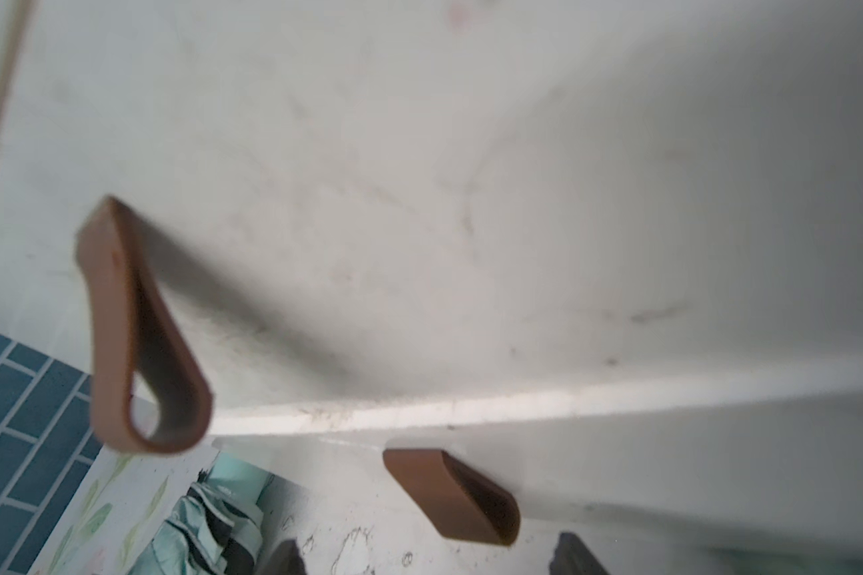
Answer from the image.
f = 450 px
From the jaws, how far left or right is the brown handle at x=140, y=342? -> Left by 3.8 centimeters
